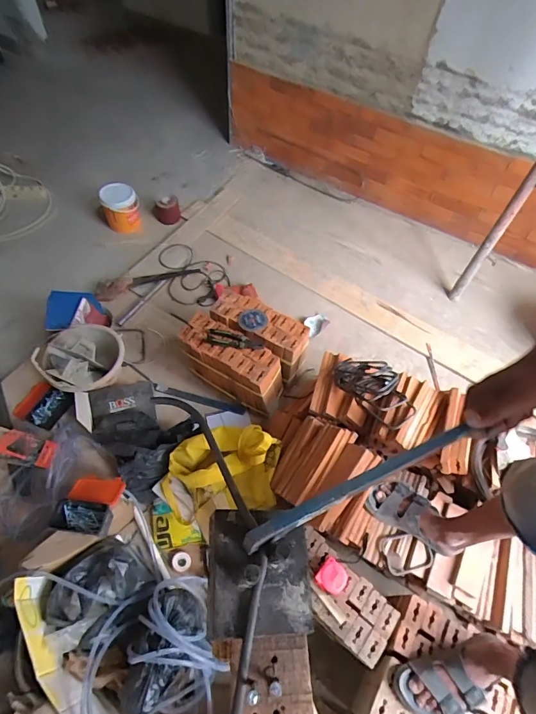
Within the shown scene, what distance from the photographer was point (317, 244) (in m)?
1.86

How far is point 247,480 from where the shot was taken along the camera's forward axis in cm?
121.1

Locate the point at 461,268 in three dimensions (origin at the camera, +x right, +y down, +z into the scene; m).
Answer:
(0.870, -0.398, 1.810)

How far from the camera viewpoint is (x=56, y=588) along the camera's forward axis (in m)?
1.00

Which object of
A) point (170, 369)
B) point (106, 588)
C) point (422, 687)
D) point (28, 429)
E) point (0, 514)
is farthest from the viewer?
point (170, 369)

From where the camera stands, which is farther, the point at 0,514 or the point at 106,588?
the point at 0,514

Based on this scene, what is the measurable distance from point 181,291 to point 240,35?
120.1 cm

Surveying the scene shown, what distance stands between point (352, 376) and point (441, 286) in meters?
0.85

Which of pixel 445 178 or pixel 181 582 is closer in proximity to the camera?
pixel 181 582

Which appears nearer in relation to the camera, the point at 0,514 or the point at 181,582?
the point at 181,582

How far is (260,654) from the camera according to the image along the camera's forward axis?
306mm

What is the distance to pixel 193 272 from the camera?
1745 mm

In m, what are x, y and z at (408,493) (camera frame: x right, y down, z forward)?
(0.369, 0.361, 1.064)

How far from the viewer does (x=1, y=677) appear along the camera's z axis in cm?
94.5

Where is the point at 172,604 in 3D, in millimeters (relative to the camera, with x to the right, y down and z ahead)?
(-218, 566, 922)

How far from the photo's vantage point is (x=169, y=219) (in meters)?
1.91

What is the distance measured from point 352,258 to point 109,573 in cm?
153.4

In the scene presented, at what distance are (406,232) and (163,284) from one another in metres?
1.19

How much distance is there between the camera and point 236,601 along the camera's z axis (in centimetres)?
31.3

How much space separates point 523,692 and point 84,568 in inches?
36.22

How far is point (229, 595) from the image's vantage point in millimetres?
315

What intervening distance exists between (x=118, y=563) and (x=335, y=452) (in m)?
0.61

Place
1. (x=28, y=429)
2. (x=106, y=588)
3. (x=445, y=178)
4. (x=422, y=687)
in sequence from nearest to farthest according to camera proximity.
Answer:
1. (x=422, y=687)
2. (x=106, y=588)
3. (x=28, y=429)
4. (x=445, y=178)
